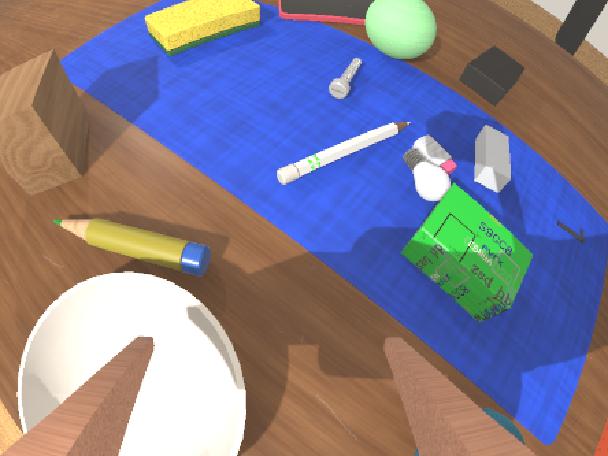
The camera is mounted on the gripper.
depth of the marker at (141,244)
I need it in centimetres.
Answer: about 16.4 centimetres
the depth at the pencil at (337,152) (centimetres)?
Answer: about 21.3 centimetres
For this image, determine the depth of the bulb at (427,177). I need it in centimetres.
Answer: about 19.7 centimetres
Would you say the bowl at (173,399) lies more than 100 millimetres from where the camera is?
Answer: yes
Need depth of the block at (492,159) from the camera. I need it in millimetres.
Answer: about 216 millimetres
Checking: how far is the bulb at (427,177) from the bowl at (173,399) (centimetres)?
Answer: about 19.1 centimetres
